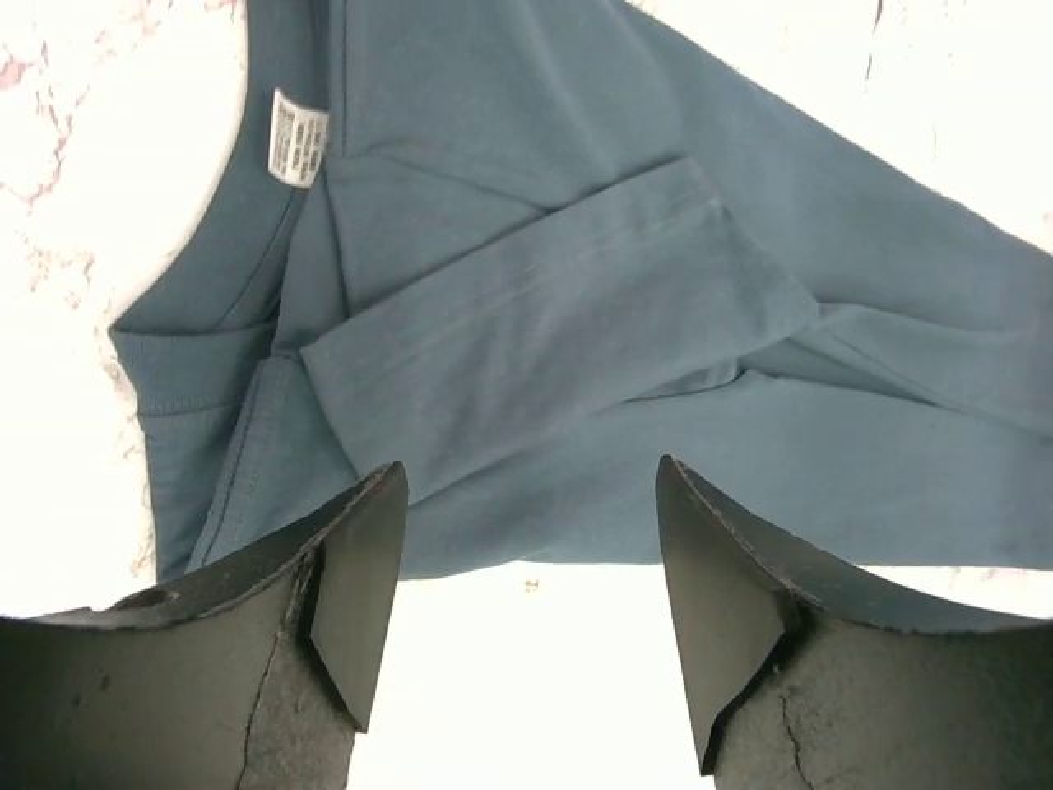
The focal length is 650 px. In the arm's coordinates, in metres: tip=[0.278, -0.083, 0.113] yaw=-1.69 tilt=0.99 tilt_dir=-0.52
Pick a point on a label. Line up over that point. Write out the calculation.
Label: at (296, 137)
Spot straight below the gripper: (400, 450)
Offset right in the picture ~ -0.035 m
Offset up in the picture ~ 0.107 m
Picture right, in the arm's axes = (cos(yaw), sin(yaw)) = (cos(-1.69), sin(-1.69)) = (-0.119, -0.993)
Picture up, in the arm's axes = (-sin(yaw), cos(yaw)) = (0.993, -0.119)
Move = offset right * picture right + offset up * picture up = -0.035 * (-0.119, -0.993) + 0.107 * (0.993, -0.119) = (0.110, 0.022) m
Goal = tip + move = (0.278, -0.083) + (0.110, 0.022) = (0.388, -0.061) m
Distance to move = sqrt(0.110**2 + 0.022**2) = 0.112 m
Lined up before moving (within 0.02 m)? 0.112 >= 0.02, so no
